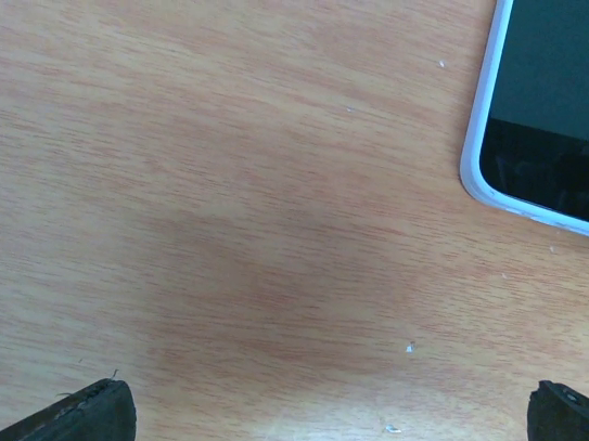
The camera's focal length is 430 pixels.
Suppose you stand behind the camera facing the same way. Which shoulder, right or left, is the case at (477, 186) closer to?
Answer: right
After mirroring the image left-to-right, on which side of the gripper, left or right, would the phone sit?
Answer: left
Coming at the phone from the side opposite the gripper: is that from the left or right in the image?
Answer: right
